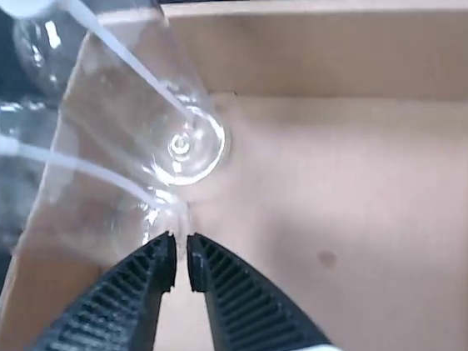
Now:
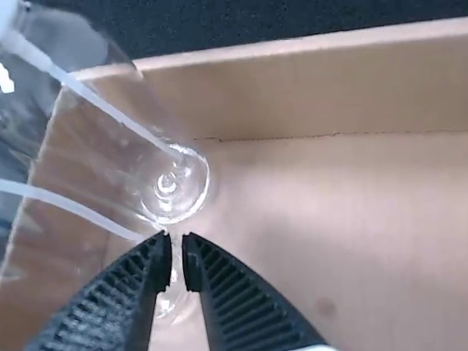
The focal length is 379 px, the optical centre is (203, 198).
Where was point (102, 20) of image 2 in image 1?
out of view
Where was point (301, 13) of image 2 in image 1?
out of view
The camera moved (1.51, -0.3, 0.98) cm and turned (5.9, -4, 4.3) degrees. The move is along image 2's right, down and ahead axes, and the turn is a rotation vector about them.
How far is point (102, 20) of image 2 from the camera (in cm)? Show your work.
Same point in image 1: out of view, so can't triangulate
Depth ≈ 22.9 cm
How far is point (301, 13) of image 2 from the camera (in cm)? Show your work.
Same point in image 1: out of view, so can't triangulate
Depth ≈ 18.5 cm
